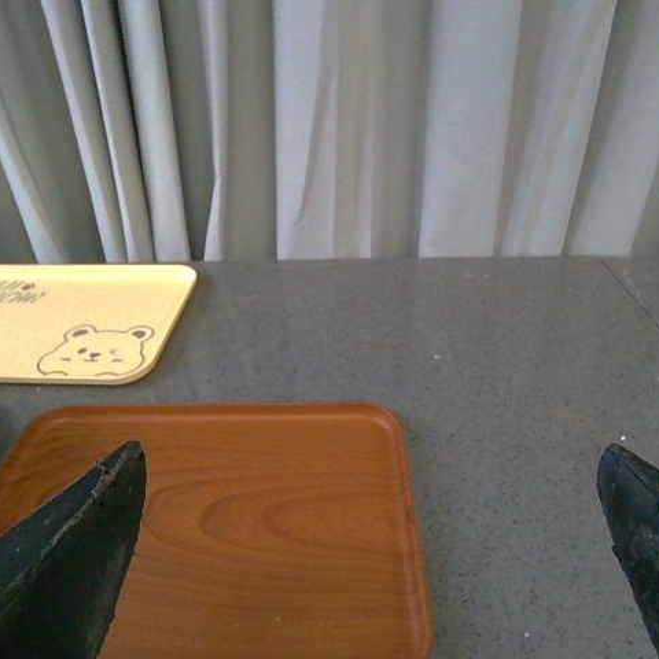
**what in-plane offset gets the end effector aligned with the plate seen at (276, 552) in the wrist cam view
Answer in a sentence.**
Adjust 42 millimeters to the left and 230 millimeters down.

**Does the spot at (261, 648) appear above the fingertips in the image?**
No.

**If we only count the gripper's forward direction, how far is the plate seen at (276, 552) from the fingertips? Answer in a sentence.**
That'd be 160 millimeters.

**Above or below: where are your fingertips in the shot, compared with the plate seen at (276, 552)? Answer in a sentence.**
The fingertips appear above the plate seen at (276, 552) in the shot.

